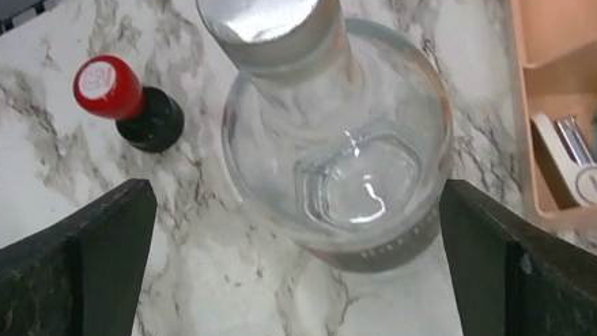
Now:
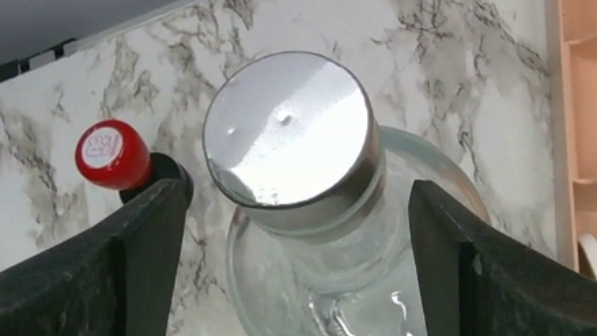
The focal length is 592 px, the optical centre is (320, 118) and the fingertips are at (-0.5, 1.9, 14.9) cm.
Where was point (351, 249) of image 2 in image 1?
[323, 95]
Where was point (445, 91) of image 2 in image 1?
[406, 5]
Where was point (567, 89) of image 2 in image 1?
out of view
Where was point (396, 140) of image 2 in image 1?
[364, 28]
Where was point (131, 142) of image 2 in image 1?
[123, 74]
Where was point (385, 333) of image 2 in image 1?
[362, 197]
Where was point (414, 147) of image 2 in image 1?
[380, 33]
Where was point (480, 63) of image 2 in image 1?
out of view
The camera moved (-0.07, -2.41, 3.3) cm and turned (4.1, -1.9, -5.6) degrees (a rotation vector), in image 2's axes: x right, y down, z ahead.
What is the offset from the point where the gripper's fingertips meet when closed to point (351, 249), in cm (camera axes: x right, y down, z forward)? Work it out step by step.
Same point in image 1: (323, 95)
Lens distortion: small
With the camera's turn undone = (323, 95) rotated by (-4.1, 1.9, 5.6) degrees = (343, 139)
Disparity in y = 139 - 249 = -110 px
Pixels from centre = 139 - 118 = 21 px
Depth = (focal length * move down - pixels from centre * move ahead) / disparity = (592 * (-2.41) - 21 * 3.3) / (-110) = (-1426.72 - 69.3) / (-110) = -1496.02 / (-110) = 13.6 cm
Right of the camera = (x - centre x) * depth / focal length = (351 - 320) * 13.6 / 592 = 0.7 cm
Down from the camera = (y - centre y) * depth / focal length = (249 - 118) * 13.6 / 592 = 3.0 cm
From the fingertips = (right, down, depth) - fingertips = (0.7, 3.0, 13.6) - (-0.5, 1.9, 14.9) = (1.2, 1.1, -1.3) cm
Would closing now pinch that exact spot? yes
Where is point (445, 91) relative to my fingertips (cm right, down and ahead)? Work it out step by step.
Same point in image 1: (406, 5)
Lens distortion: small
With the camera's turn undone = (406, 5) rotated by (-4.1, 1.9, 5.6) degrees = (434, 58)
Disparity in y = 58 - 91 = -33 px
Pixels from centre = 58 - 118 = -60 px
Depth = (focal length * move down - pixels from centre * move ahead) / disparity = (592 * (-2.41) - (-60) * 3.3) / (-33) = (-1426.72 - (-198)) / (-33) = -1228.72 / (-33) = 37.2 cm
Right of the camera = (x - centre x) * depth / focal length = (445 - 320) * 37.2 / 592 = 7.9 cm
Down from the camera = (y - centre y) * depth / focal length = (91 - 118) * 37.2 / 592 = -1.7 cm
From the fingertips = (right, down, depth) - fingertips = (7.9, -1.7, 37.2) - (-0.5, 1.9, 14.9) = (8.4, -3.6, 22.3) cm
Would closing now pinch that exact spot? no
